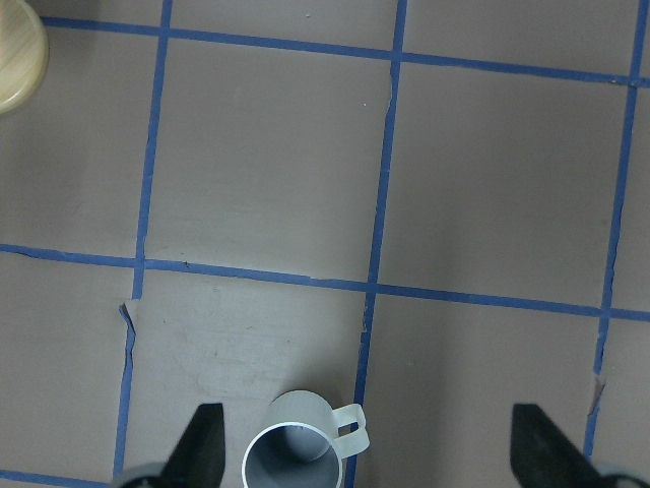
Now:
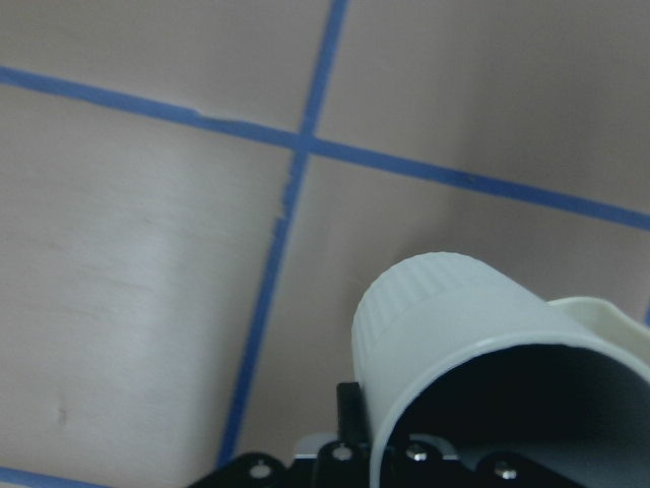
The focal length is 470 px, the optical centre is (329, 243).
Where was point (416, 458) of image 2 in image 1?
on the gripper
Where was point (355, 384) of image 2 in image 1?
on the gripper
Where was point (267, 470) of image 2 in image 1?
on the gripper
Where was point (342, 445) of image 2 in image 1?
on the gripper
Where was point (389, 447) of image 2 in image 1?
on the gripper
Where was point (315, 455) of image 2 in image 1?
on the gripper
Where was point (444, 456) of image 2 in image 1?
on the gripper
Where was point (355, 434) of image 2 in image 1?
on the gripper
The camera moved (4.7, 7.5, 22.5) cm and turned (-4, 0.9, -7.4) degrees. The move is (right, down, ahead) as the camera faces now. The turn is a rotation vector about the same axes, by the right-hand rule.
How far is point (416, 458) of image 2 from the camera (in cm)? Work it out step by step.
Same point in image 1: it moves with the camera, so can't triangulate
Depth by eye: about 11.1 cm
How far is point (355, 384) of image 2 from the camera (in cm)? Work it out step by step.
Same point in image 1: it moves with the camera, so can't triangulate
Depth by eye: about 15.6 cm
